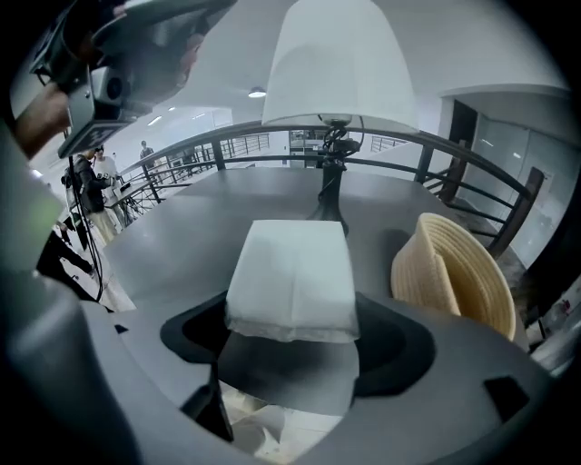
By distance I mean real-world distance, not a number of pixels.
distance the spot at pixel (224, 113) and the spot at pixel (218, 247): 6611 millimetres
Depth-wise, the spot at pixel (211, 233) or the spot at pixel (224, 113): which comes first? the spot at pixel (211, 233)
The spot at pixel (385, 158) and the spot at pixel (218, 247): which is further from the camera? the spot at pixel (385, 158)
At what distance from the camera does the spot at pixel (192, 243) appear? 288 millimetres
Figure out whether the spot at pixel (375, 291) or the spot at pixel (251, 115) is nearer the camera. the spot at pixel (375, 291)
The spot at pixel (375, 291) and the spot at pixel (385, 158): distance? 2350 millimetres
